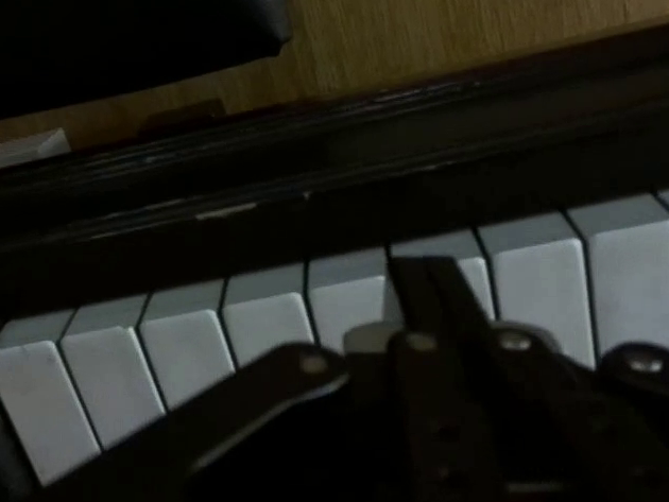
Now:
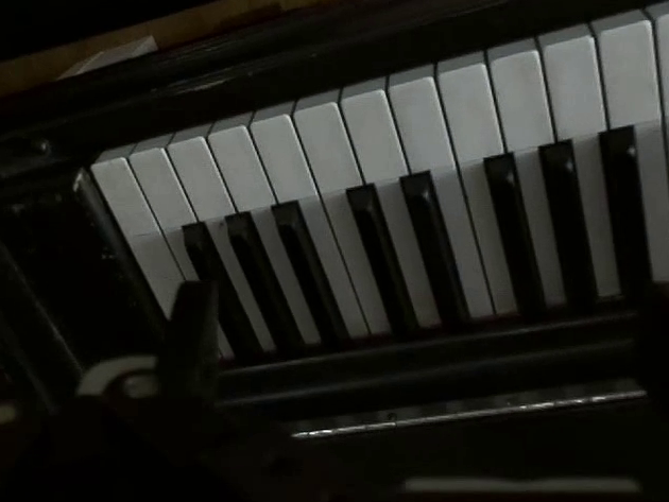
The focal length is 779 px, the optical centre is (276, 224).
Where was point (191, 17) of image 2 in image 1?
[113, 109]
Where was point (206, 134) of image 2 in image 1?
[218, 302]
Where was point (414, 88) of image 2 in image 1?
[638, 240]
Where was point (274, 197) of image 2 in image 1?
hidden
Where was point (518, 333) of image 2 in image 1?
out of view
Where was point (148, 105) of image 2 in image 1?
[104, 242]
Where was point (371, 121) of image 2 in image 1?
[544, 296]
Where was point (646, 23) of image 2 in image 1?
out of view
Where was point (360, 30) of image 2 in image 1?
[515, 127]
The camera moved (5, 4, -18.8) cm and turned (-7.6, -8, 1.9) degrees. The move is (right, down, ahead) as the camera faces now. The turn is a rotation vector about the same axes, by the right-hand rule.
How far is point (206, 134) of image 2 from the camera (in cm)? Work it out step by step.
Same point in image 1: (218, 302)
Lens distortion: small
Corrected for the turn = (218, 302) rotated by (7.6, 8, -1.9) degrees = (328, 198)
Parallax in x = 328 − 206 = 122 px
Pixels from centre = 328 − 276 = 52 px
Depth = (focal length × move right − pixels from centre × move ahead) ÷ parallax = (779 × 5 − 52 × (-18.8)) ÷ 122 = (3895 − (-977.6)) ÷ 122 = 4872.6 ÷ 122 = 39.9 cm
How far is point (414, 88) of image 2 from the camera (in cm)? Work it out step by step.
Same point in image 1: (638, 240)
Lens distortion: small
Corrected for the turn = (638, 240) rotated by (7.6, 8, -1.9) degrees = (783, 118)
Parallax in x = 783 − 414 = 369 px
Pixels from centre = 783 − 276 = 507 px
Depth = (focal length × move right − pixels from centre × move ahead) ÷ parallax = (779 × 5 − 507 × (-18.8)) ÷ 369 = (3895 − (-9531.6)) ÷ 369 = 13426.6 ÷ 369 = 36.4 cm
